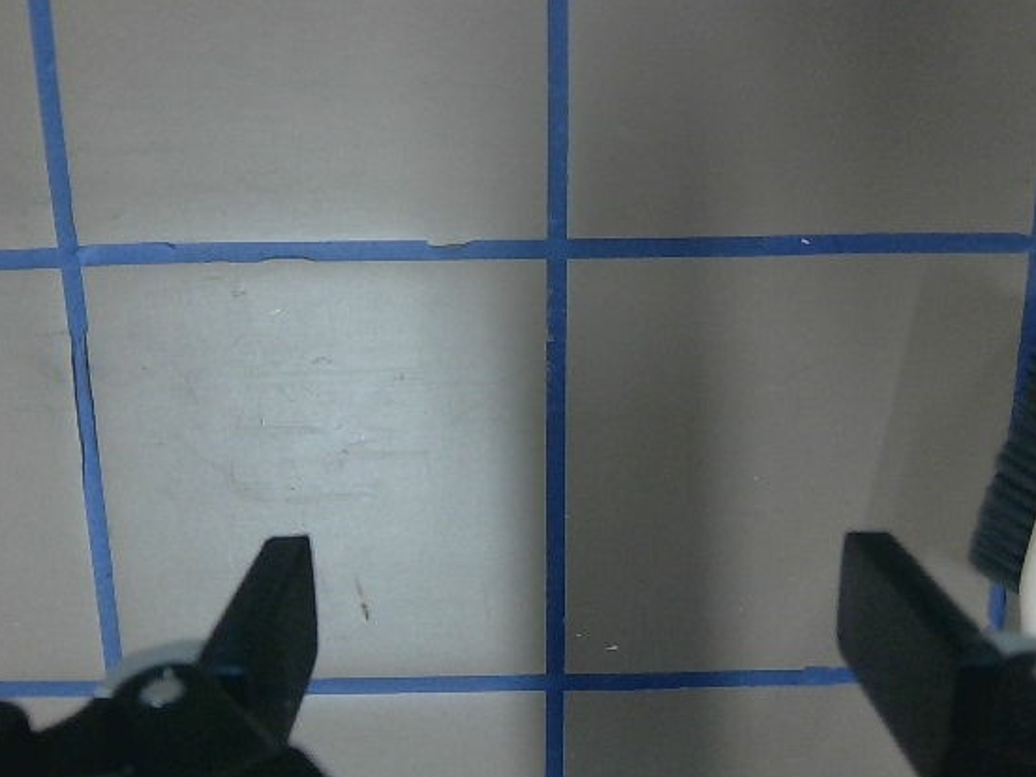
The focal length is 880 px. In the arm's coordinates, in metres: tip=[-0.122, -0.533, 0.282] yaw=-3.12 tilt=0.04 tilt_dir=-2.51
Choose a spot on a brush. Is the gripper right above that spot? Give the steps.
Brush: pixel (1035, 545)
Where the gripper would land: (534, 310)
Gap right in the image ≈ 0.237 m
Gap up in the image ≈ -0.111 m
Image right, in the arm's axes = (cos(yaw), sin(yaw)) = (cos(-3.12), sin(-3.12)) = (-1.000, -0.022)
Image up, in the arm's axes = (-sin(yaw), cos(yaw)) = (0.022, -1.000)
Move = gap right · image right + gap up · image up = 0.237 · (-1.000, -0.022) + (-0.111) · (0.022, -1.000) = (-0.239, 0.106) m
Goal = tip + move = (-0.122, -0.533) + (-0.239, 0.106) = (-0.361, -0.427) m
Length of the move = √((-0.239)² + 0.106²) = 0.261 m
Lined up (within 0.02 m)? 0.261 ≥ 0.02, so no
